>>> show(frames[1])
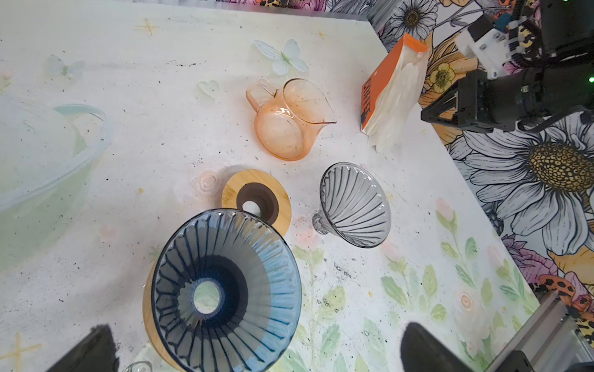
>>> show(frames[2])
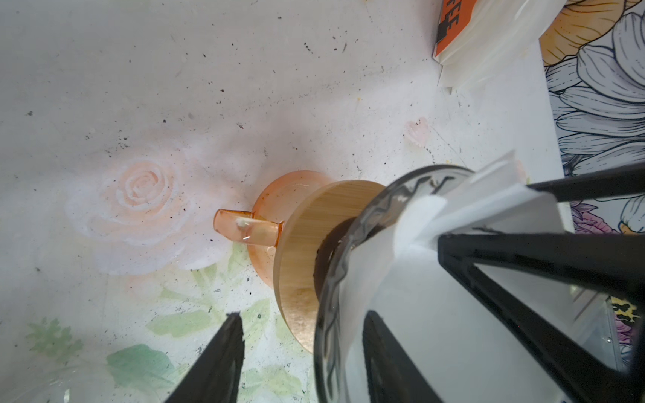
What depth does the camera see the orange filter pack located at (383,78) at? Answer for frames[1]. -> ~21.7 inches
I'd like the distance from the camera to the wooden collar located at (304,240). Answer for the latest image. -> ~5.5 inches
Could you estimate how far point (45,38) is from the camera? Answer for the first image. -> ~13.7 inches
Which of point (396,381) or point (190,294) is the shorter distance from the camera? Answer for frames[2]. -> point (396,381)
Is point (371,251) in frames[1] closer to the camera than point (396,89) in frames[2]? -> no
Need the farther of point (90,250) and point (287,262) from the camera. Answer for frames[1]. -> point (90,250)
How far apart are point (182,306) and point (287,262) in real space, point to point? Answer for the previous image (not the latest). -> ~3.3 inches
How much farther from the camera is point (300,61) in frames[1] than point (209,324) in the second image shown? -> 14.8 inches
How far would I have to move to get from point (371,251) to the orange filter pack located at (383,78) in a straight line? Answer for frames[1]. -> ~11.5 inches
